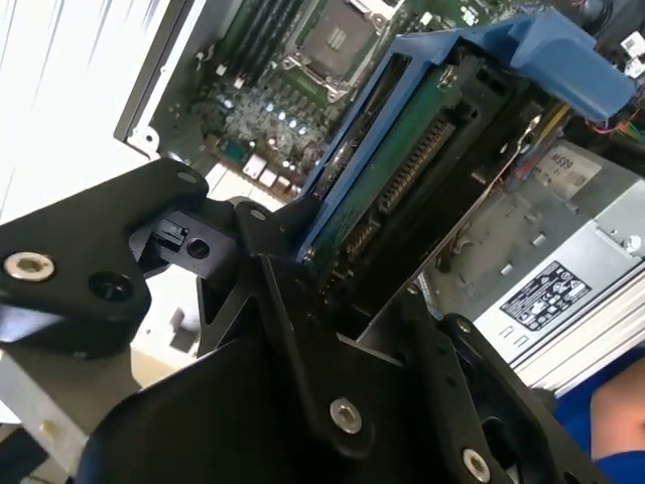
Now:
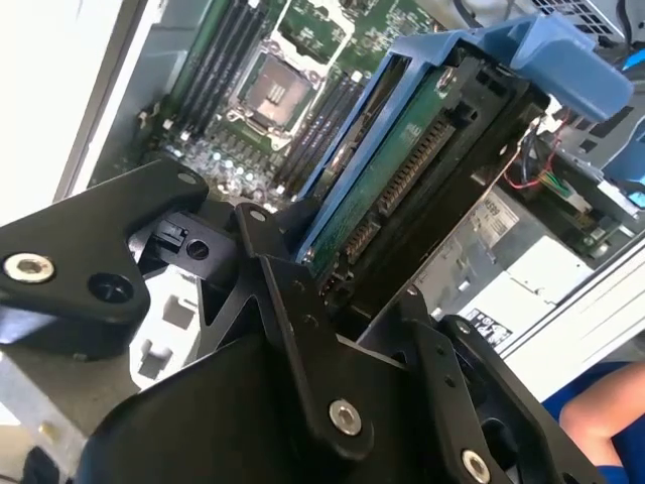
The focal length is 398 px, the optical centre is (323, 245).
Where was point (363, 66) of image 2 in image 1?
[433, 8]
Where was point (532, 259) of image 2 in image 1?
[622, 206]
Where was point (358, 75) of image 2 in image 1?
[428, 16]
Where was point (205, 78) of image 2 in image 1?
[262, 20]
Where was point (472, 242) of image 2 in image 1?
[542, 197]
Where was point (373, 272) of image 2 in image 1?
moved
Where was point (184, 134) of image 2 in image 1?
[238, 82]
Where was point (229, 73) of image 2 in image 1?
[288, 15]
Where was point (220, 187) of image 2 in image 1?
[270, 141]
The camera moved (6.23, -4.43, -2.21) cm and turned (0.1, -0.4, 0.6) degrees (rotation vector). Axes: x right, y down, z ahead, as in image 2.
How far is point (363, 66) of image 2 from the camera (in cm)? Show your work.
Match in image 1: (433, 8)
Lens distortion: small
With the camera's turn undone = (433, 8) rotated by (-0.1, 0.4, -0.6) degrees = (433, 7)
Shift in x = 433 - 363 = 70 px
Pixels from centre = 433 - 323 = 110 px
Depth = (focal length * move right - pixels from centre * move ahead) / shift = (398 * 6.23 - 110 * (-2.21)) / 70 = (2479.54 - (-243.1)) / 70 = 2722.64 / 70 = 38.9 cm
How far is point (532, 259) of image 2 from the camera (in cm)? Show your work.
Match in image 1: (622, 206)
Lens distortion: small
With the camera's turn undone = (622, 206) rotated by (-0.1, 0.4, -0.6) degrees = (626, 203)
Shift in x = 626 - 532 = 94 px
Pixels from centre = 626 - 323 = 303 px
Depth = (focal length * move right - pixels from centre * move ahead) / shift = (398 * 6.23 - 303 * (-2.21)) / 94 = (2479.54 - (-669.63)) / 94 = 3149.17 / 94 = 33.5 cm
